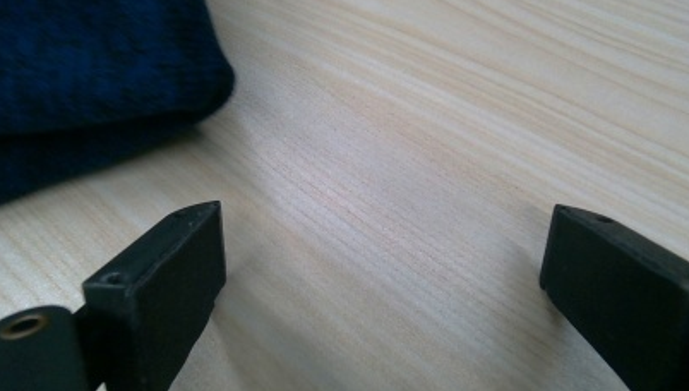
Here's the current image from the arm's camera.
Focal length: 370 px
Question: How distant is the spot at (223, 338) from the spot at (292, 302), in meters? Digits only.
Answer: 0.019

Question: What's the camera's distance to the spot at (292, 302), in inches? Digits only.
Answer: 3.9

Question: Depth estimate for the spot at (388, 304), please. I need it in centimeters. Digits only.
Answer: 10.0

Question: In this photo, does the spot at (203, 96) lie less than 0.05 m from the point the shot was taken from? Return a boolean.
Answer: false

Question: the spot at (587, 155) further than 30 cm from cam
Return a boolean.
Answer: false

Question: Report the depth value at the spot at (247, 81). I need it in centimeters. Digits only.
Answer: 13.6

